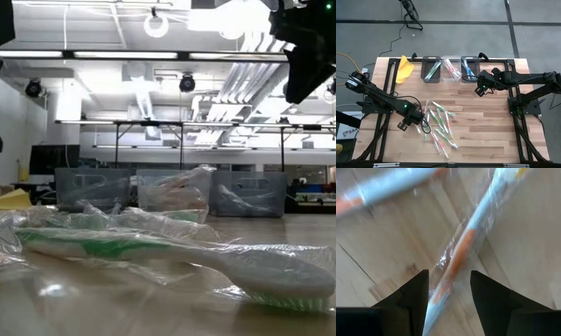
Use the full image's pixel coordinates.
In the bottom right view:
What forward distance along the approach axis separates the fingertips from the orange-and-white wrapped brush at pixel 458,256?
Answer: Looks like 13 mm.
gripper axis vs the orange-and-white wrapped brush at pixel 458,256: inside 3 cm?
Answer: yes
